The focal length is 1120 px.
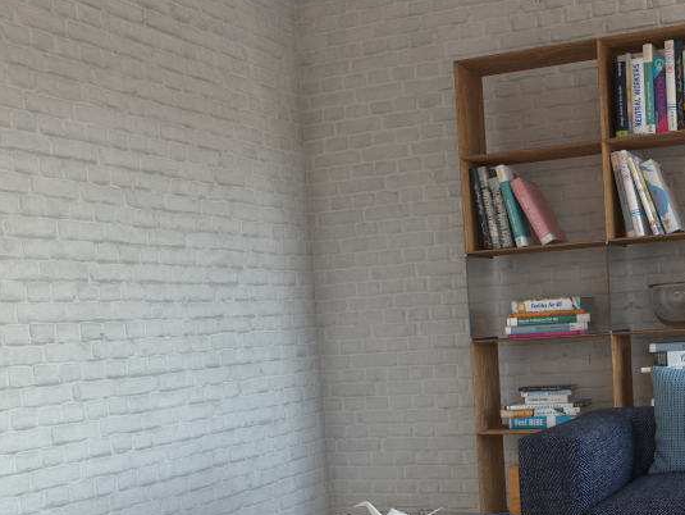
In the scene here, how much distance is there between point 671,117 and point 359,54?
1.74 m

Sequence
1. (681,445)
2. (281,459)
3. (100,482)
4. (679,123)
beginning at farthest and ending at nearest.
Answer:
(281,459) > (679,123) > (100,482) > (681,445)

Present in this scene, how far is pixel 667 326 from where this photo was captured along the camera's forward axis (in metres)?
4.83

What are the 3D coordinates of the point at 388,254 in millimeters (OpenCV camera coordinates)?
(237, -13, 5757)

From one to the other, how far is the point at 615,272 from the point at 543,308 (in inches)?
14.1

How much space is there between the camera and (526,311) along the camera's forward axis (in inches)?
199

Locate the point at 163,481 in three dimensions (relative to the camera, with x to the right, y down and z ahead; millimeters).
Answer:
(-742, 921, 4617)

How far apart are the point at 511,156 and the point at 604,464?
188cm

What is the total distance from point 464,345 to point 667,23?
176 cm

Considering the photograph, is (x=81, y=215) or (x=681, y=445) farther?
(x=81, y=215)

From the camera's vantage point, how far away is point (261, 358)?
540cm

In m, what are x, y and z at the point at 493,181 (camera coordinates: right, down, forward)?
(0.69, -0.34, 5.18)

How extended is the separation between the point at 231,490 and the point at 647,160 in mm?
2347

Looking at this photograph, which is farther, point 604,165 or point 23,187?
point 604,165

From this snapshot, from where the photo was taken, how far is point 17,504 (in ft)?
12.7

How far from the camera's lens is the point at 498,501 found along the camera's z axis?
17.2 ft

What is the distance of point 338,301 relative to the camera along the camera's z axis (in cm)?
588

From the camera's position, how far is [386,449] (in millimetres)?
5731

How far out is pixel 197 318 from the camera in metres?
4.97

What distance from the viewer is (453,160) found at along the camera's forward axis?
18.4ft

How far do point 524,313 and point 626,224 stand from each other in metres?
0.60

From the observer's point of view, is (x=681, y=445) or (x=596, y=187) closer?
(x=681, y=445)

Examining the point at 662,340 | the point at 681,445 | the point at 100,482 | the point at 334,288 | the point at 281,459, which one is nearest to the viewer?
the point at 681,445
